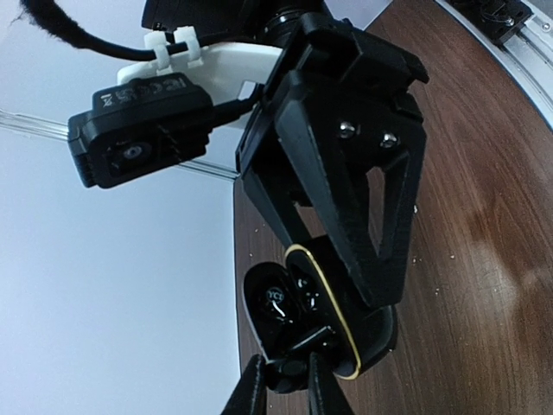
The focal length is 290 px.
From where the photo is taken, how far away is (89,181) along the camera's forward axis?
92 millimetres

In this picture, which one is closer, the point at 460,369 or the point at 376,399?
the point at 460,369

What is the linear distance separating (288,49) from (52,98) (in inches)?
31.48

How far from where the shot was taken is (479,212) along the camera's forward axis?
0.253 m

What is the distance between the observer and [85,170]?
3.41 inches

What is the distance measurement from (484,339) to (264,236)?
48.1cm

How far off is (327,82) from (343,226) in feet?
0.174

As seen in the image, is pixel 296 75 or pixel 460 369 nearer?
pixel 296 75

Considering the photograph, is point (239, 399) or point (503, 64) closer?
point (239, 399)

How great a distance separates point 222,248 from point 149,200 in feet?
0.790

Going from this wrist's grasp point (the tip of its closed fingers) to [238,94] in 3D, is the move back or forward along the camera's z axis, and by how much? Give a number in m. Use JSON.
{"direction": "forward", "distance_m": 0.027}

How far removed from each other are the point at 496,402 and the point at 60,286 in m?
0.777

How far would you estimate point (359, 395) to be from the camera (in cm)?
32.7

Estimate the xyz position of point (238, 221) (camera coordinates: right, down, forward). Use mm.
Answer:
(-121, 14, 772)

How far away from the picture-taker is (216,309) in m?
0.693

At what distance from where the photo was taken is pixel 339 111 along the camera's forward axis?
0.320 feet

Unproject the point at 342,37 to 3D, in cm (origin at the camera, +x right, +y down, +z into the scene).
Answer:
(2.2, -6.6, 9.2)

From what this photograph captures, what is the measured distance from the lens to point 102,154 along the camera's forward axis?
84 mm

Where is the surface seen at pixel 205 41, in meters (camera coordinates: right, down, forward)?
(-0.031, -0.070, 0.098)

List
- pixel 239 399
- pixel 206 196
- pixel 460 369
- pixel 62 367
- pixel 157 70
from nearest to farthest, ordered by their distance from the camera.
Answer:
pixel 239 399 < pixel 157 70 < pixel 460 369 < pixel 62 367 < pixel 206 196

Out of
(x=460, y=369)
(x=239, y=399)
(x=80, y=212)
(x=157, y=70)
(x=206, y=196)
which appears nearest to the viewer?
(x=239, y=399)

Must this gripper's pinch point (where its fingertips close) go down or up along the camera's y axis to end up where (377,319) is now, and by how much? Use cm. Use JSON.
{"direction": "up", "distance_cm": 1.7}

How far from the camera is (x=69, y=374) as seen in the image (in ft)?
1.427

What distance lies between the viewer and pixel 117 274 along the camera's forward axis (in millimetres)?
599

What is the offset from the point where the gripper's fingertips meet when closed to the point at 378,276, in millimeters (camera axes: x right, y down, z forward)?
(31, -33, 0)

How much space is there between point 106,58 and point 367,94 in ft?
2.167

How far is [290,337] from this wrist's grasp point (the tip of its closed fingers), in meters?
0.012
